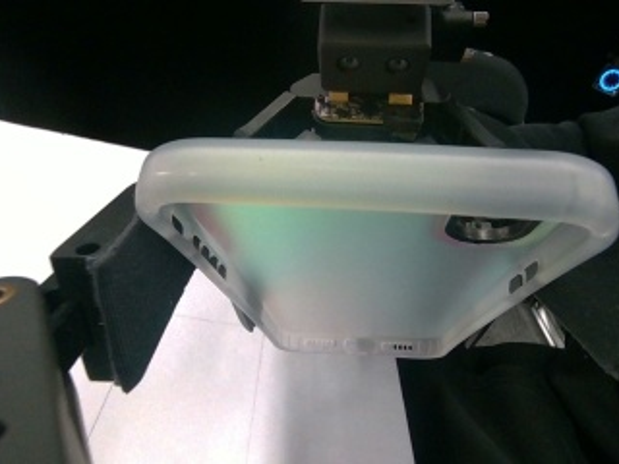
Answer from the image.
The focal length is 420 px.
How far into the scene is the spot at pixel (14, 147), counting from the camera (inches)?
Depth: 18.2 inches.
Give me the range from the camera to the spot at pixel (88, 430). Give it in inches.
9.9 inches from the camera.
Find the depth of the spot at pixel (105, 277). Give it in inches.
Close to 2.8 inches.
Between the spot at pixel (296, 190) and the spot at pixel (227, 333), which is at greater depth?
The farther one is the spot at pixel (227, 333).
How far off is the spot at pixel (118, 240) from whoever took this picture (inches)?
The camera is 3.0 inches from the spot at pixel (118, 240).
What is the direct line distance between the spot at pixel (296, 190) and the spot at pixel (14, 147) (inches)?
I get 20.3 inches.
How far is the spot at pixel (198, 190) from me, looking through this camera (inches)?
I'd estimate 2.6 inches.
